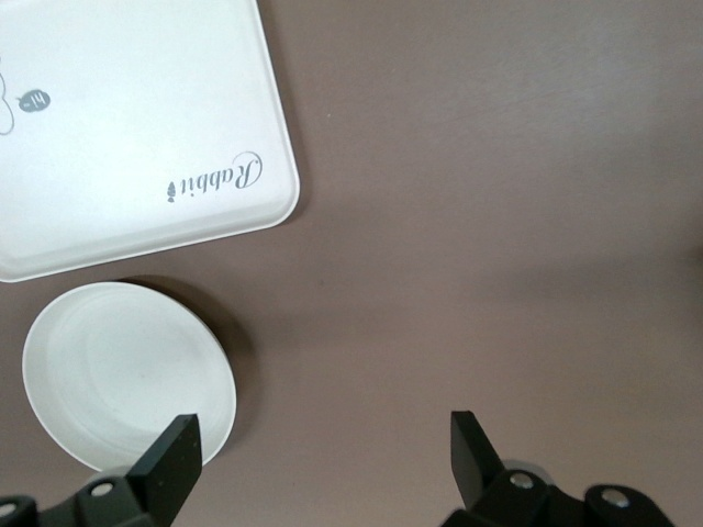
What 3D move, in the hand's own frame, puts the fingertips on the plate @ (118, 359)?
Left by 21.0 centimeters, down by 5.7 centimeters and forward by 23.2 centimeters.

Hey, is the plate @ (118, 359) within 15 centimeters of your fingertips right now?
No.

